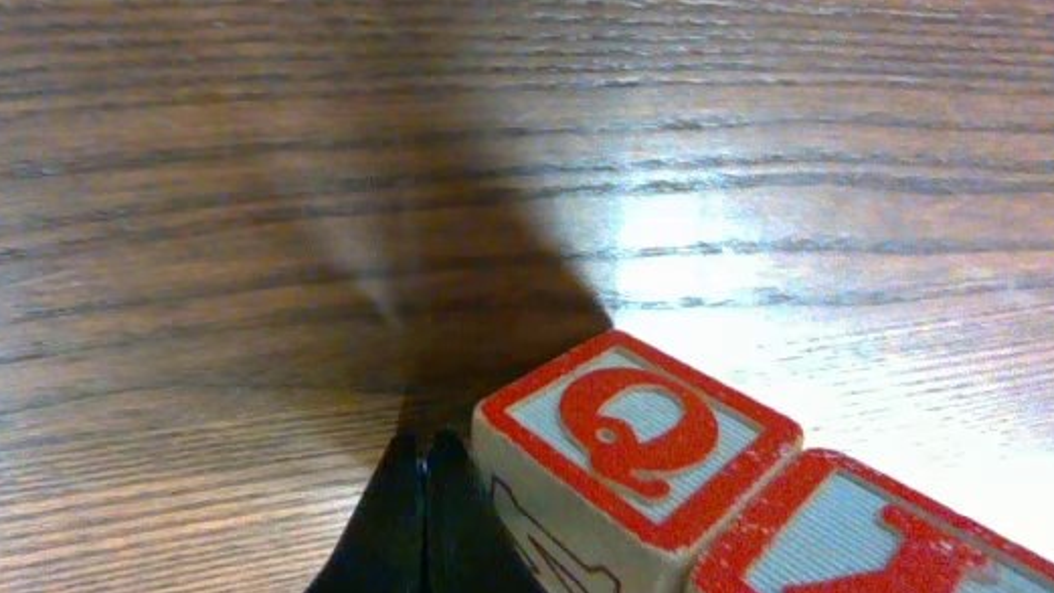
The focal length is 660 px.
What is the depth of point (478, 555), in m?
0.06
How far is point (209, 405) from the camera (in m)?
0.09
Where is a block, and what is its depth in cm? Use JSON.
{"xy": [626, 448], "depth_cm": 7.7}
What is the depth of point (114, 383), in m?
0.08
